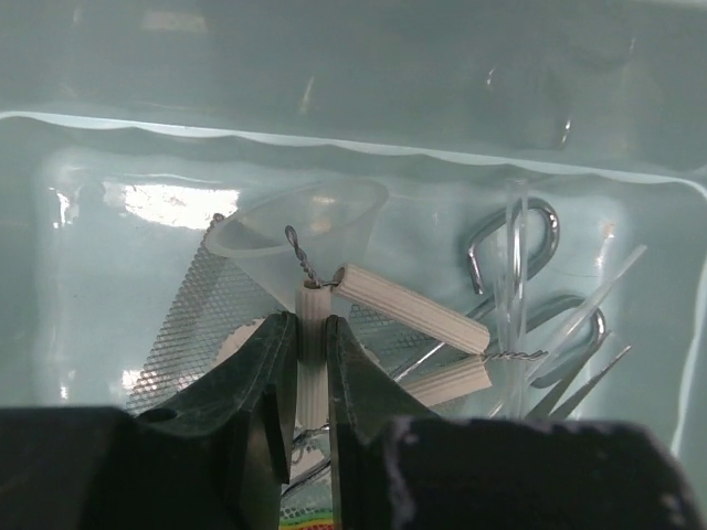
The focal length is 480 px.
Let me know the depth of point (67, 281). Answer in centimeters. Tell me briefly. Answer: Approximately 18.4 cm.
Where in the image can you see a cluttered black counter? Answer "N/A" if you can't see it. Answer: N/A
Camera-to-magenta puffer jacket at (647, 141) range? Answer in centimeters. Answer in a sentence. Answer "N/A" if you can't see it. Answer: N/A
At which pixel can you see a white ribbed ceramic rod, and how far away, in centimeters? Answer "N/A" if you can't see it. Answer: (310, 309), 13.7 cm
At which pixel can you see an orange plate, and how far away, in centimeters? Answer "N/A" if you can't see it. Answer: N/A
